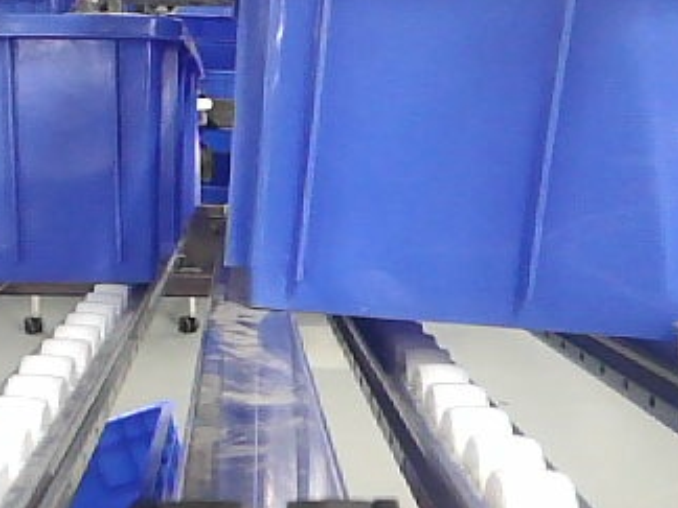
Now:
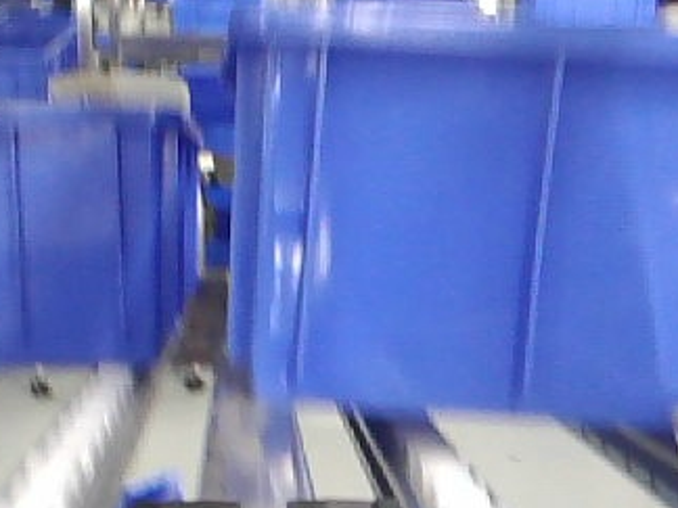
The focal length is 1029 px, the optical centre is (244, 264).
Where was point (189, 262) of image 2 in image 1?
[188, 187]
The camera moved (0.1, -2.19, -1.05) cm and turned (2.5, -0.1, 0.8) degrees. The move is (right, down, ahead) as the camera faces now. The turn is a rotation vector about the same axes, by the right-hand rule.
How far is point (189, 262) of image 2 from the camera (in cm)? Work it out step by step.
Same point in image 1: (188, 187)
Lens distortion: small
Corrected for the turn = (188, 187) rotated by (-2.5, 0.1, -0.8) degrees = (189, 233)
Parallax in y = 233 − 262 = -29 px
Pixels from centre = 233 − 264 = -31 px
Depth = (focal length × move down − pixels from centre × move ahead) ÷ parallax = (1029 × (-2.19) − (-31) × (-1.05)) ÷ (-29) = (-2253.51 − 32.55) ÷ (-29) = -2286.06 ÷ (-29) = 78.8 cm
